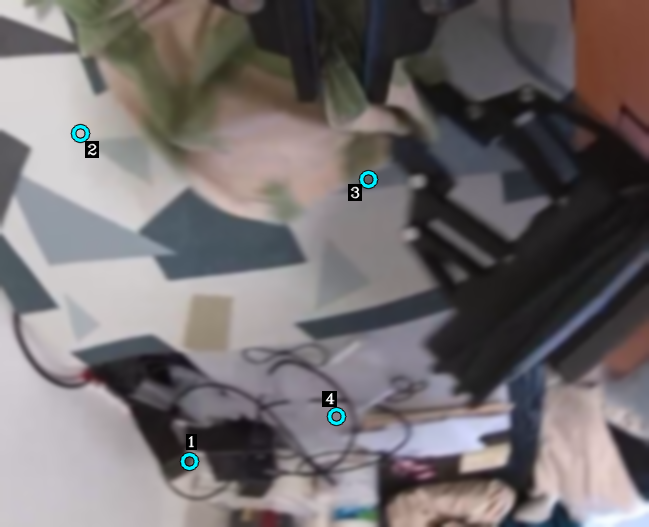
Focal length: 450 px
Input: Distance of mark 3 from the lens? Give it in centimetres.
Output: 27.6
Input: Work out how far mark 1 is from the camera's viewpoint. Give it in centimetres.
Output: 50.9
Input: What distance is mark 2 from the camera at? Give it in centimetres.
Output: 26.9
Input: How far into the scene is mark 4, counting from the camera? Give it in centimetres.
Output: 47.7
